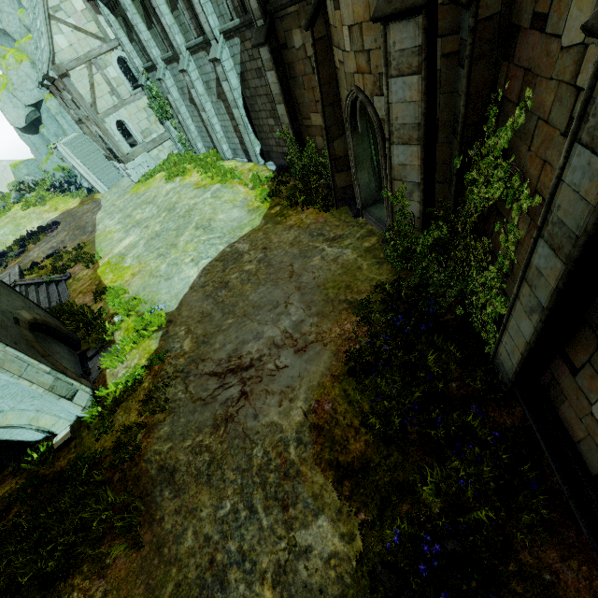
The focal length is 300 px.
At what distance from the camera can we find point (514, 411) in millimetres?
5250

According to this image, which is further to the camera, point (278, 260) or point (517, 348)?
point (278, 260)

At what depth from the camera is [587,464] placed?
4.27 m

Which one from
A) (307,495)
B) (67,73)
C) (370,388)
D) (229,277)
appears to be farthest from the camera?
(67,73)

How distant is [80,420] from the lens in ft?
26.6

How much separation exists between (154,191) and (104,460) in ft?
59.3

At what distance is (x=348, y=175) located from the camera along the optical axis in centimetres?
1053

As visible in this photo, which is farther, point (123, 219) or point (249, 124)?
point (123, 219)

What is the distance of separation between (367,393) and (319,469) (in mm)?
1745

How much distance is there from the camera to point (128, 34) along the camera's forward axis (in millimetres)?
18703

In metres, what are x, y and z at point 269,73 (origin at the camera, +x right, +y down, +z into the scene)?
(-1.15, -8.80, 11.66)

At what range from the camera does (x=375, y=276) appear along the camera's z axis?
8.47 meters

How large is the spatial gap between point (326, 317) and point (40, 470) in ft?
25.9

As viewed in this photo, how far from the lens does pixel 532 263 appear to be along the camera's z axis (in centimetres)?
397

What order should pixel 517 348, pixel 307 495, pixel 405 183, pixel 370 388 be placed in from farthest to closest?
pixel 405 183 → pixel 370 388 → pixel 307 495 → pixel 517 348

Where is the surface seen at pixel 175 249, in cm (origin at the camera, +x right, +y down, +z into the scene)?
(-529, -210, 1277)

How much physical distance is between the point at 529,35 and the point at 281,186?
10.8 m

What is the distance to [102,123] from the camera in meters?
20.5

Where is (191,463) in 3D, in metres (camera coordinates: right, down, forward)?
(-2.36, 3.60, 6.54)

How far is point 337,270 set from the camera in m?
9.19

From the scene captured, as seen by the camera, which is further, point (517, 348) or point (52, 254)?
point (52, 254)

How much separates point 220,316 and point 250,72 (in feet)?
36.4

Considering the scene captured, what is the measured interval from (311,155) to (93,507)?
13.5m
